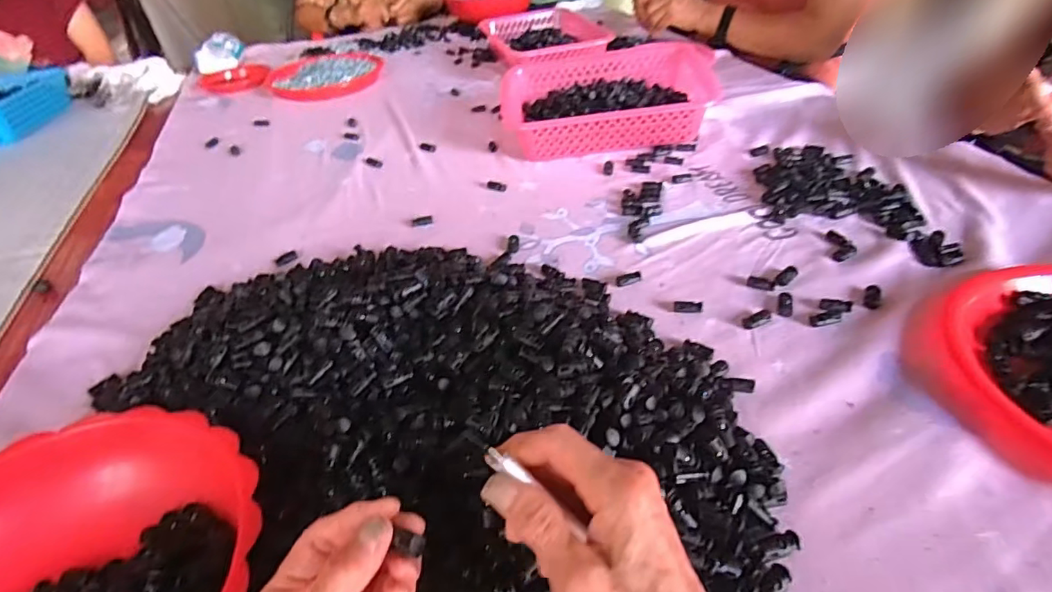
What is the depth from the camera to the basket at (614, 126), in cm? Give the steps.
Edge pixels: (500, 114), (721, 87)
Actual span across the line of sight ~ 35.6 cm
Apparent span = sqrt((721 - 500)**2 + (114 - 87)**2) = 223 px
Focal length ~ 540 px
Distance = focal length * actual span / apparent span = 540 * 35.6 / 223 = 86.2 cm
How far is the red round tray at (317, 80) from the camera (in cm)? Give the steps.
Edge pixels: (265, 84), (383, 65)
Actual span across the line of sight ~ 27.1 cm
Apparent span = sqrt((383 - 265)**2 + (84 - 65)**2) = 120 px
Distance = focal length * actual span / apparent span = 540 * 27.1 / 120 = 122.0 cm
